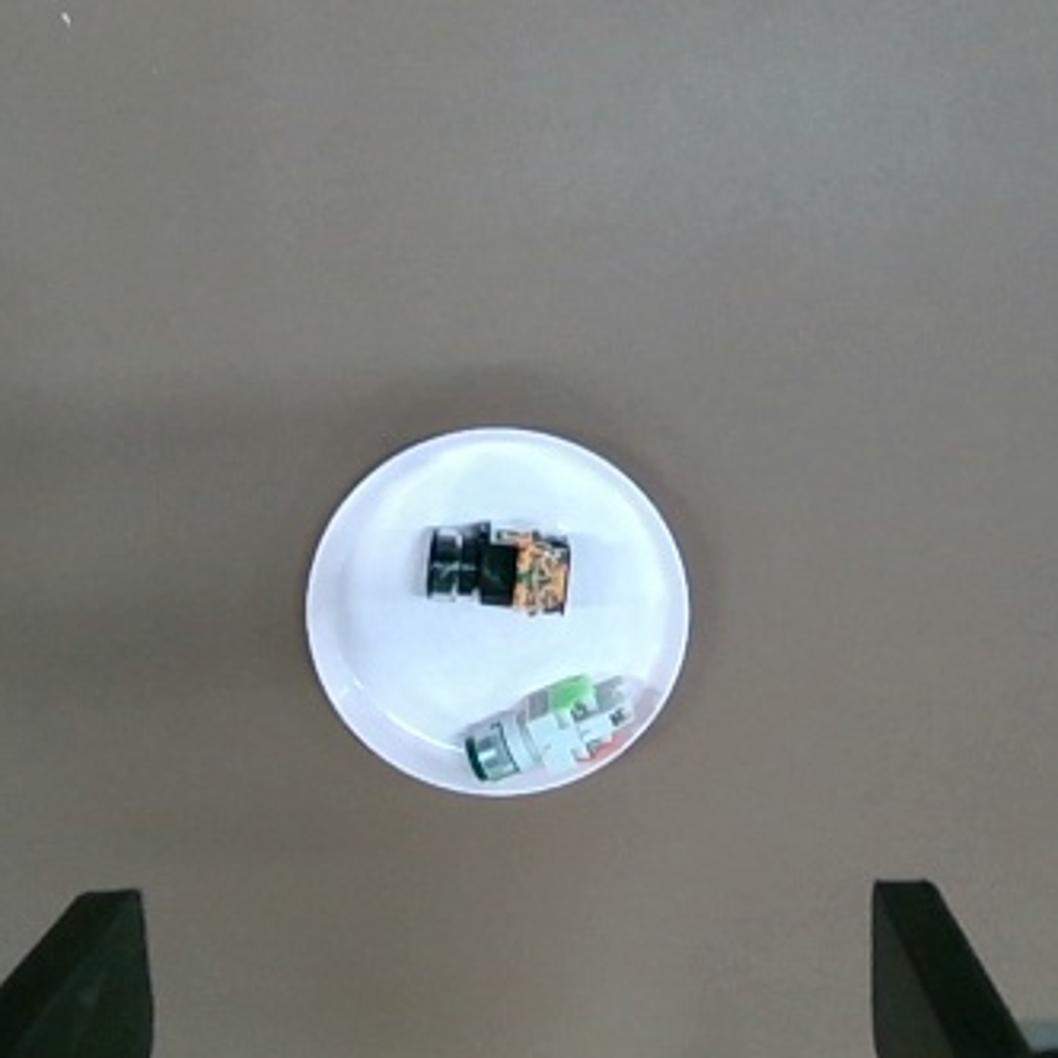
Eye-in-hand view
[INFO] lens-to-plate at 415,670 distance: 24in.
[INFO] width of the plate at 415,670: 7in.
